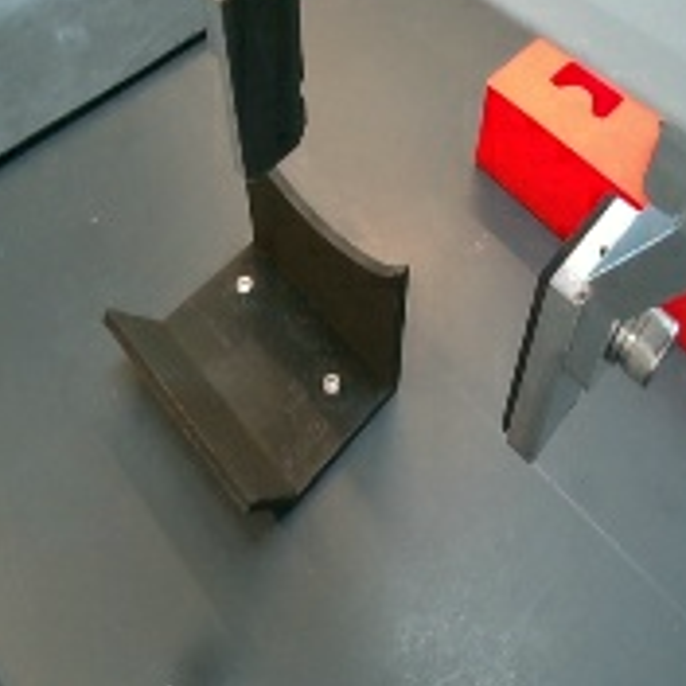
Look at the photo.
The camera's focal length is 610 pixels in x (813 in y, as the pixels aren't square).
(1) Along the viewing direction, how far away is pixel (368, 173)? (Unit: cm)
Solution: 42.7 centimetres
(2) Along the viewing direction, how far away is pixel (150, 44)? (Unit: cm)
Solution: 47.4 centimetres
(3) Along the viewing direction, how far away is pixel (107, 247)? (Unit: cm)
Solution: 39.8 centimetres
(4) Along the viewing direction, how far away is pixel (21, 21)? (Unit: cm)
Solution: 48.9 centimetres
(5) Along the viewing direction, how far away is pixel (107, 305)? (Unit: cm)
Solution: 37.5 centimetres
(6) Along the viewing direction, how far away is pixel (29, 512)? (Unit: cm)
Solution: 31.3 centimetres
